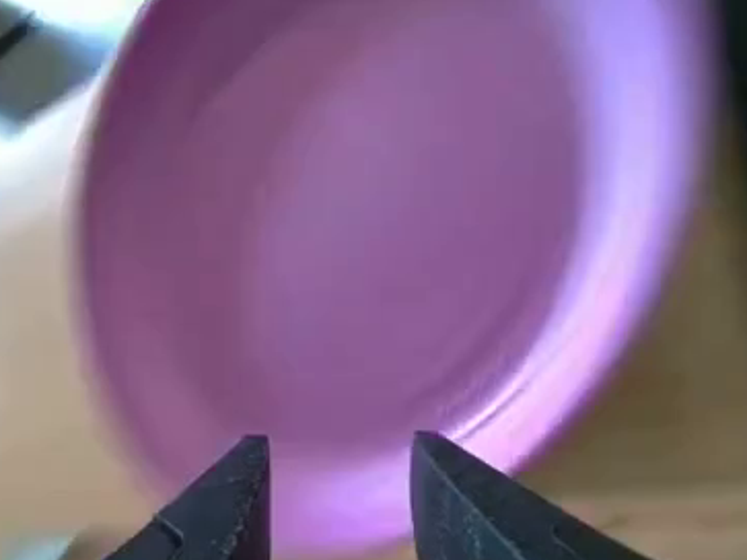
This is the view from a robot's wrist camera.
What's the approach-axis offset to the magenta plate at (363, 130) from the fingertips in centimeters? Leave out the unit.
11.1
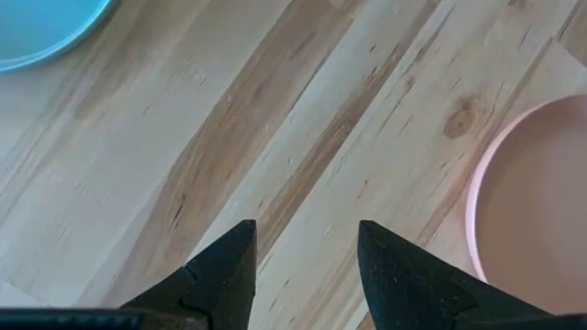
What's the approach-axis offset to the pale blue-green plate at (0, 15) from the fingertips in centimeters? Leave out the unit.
14.9
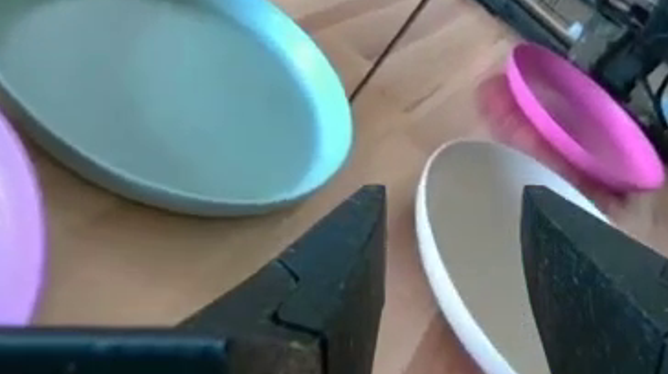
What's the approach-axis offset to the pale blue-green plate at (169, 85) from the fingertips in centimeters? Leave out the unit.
19.0
